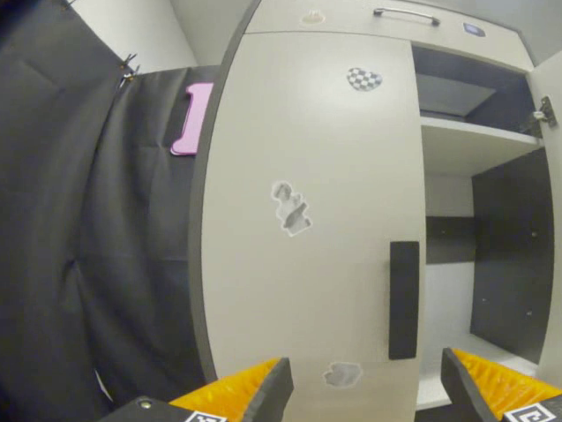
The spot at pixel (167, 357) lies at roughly 69 centimeters from the camera.
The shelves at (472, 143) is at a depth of 35 centimeters.
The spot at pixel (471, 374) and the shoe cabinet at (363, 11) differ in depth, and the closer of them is the spot at pixel (471, 374).
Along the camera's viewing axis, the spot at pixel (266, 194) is 30 centimeters out.
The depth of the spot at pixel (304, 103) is 31 centimeters.
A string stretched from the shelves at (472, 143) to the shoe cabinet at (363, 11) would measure 30 centimeters.
